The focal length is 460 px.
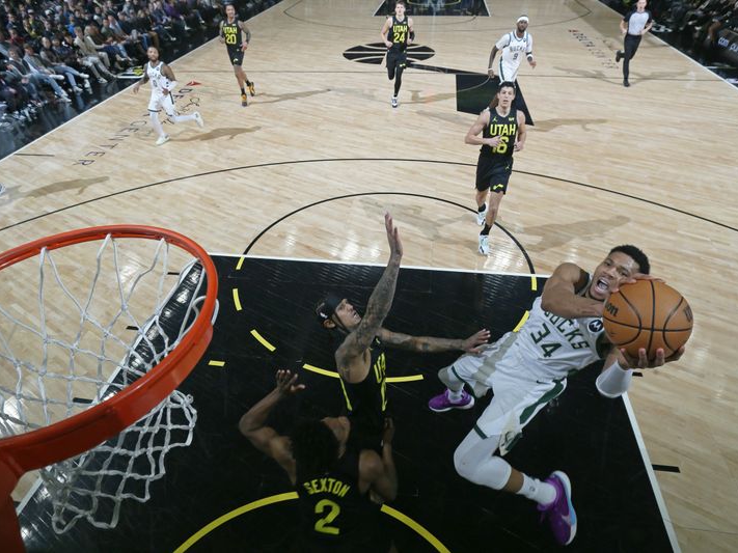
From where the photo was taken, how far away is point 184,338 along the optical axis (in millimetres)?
2316

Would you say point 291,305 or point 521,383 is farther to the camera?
point 291,305

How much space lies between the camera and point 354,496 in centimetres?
237

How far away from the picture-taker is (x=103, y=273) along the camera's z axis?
5.02 meters

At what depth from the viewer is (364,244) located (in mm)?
5430

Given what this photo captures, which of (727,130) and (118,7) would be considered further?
(118,7)

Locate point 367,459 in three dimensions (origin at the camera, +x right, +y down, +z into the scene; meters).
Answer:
(-0.01, 0.94, 2.38)

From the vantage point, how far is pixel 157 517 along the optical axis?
2937 mm

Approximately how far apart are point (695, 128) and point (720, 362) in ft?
19.7

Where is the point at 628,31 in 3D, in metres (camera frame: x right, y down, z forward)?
(5.20, -4.92, 9.38)

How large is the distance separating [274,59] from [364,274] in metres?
9.56

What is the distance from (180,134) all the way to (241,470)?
272 inches

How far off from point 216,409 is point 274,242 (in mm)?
2386

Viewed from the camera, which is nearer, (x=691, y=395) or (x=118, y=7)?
(x=691, y=395)

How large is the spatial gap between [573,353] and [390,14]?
58.1 feet

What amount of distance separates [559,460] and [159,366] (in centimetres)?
270

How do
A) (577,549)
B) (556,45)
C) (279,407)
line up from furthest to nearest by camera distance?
(556,45)
(279,407)
(577,549)

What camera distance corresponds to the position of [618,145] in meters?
7.58

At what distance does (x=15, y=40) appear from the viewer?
10.3m

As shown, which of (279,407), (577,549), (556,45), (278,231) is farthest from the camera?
(556,45)

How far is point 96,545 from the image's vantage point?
2.84m

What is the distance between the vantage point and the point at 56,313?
4.48 meters

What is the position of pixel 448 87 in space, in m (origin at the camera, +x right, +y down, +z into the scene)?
(1.73, -4.11, 10.11)
